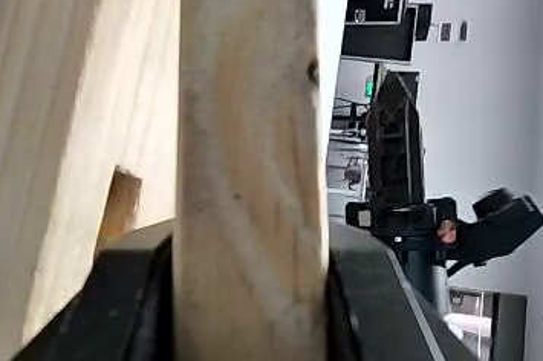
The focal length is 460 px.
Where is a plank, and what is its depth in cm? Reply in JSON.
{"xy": [250, 265], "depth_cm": 6.3}
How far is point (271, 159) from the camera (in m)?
0.064
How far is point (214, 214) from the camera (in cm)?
6.4
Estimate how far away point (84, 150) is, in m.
0.109
